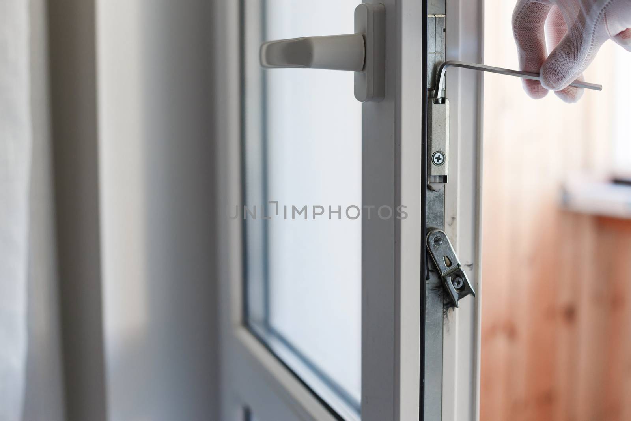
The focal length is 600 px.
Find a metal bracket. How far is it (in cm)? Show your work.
Location: (438, 140)
Opposite edges: (438, 98), (438, 182)
Apparent size = 182 - 98 = 84 px
Actual size ≈ 6.0 cm
Distance = focal length * actual size / apparent size = 600 * 6.0 / 84 = 42.9 cm
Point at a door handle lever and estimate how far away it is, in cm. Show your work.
Location: (316, 52)
Opposite edges: (260, 53), (365, 51)
Apparent size = sqrt((365 - 260)^2 + (53 - 51)^2) = 105 px
Actual size ≈ 7.6 cm
Distance = focal length * actual size / apparent size = 600 * 7.6 / 105 = 43.4 cm
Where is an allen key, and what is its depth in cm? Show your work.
Location: (496, 70)
Opposite edges: (437, 71), (602, 85)
Apparent size = sqrt((602 - 437)^2 + (85 - 71)^2) = 166 px
Actual size ≈ 11.3 cm
Distance = focal length * actual size / apparent size = 600 * 11.3 / 166 = 40.8 cm
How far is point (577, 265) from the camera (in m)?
0.382
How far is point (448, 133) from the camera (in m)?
0.434
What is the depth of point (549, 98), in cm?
40.2
